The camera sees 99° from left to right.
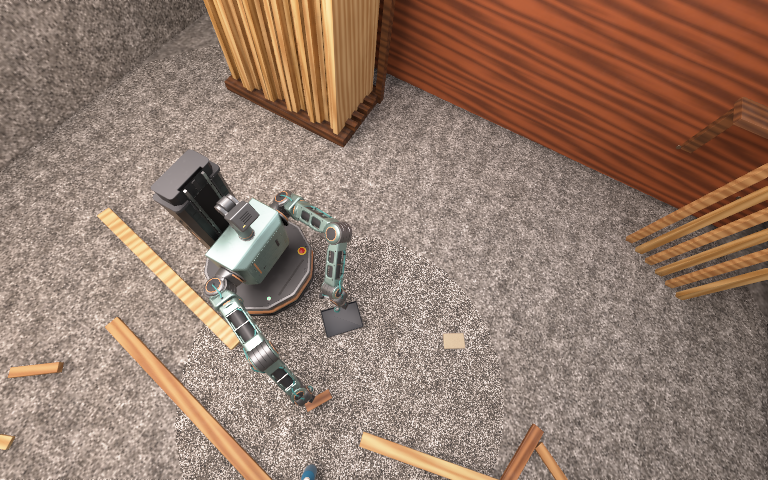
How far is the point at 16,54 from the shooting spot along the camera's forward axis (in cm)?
192.0

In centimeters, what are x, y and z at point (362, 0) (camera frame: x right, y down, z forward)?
(-11.7, -129.8, 178.5)

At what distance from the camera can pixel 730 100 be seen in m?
1.820

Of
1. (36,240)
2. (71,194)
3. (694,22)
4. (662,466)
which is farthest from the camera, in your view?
(71,194)

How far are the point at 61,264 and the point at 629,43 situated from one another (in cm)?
347.5

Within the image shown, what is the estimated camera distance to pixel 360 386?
1826 millimetres

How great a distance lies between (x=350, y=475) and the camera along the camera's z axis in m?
1.660

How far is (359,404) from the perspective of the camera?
1790 mm

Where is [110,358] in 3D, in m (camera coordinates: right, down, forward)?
(-1.461, 0.633, 1.759)

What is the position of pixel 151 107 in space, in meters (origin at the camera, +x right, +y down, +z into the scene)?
(-1.712, -0.976, 2.424)

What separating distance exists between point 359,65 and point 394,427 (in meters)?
2.185

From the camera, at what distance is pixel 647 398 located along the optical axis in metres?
1.954

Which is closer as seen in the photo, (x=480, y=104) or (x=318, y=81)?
(x=318, y=81)

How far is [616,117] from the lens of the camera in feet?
7.158

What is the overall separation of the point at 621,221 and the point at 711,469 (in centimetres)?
154.2

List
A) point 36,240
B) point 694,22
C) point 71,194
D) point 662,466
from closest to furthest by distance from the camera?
point 694,22 < point 662,466 < point 36,240 < point 71,194

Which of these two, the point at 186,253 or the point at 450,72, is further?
the point at 450,72

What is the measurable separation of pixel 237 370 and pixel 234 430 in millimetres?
288

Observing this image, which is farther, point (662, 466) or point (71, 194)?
point (71, 194)

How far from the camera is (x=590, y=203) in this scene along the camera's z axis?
2.476 m

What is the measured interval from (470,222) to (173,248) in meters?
1.931

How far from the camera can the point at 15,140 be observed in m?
2.105

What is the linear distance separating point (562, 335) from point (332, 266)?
1.553m
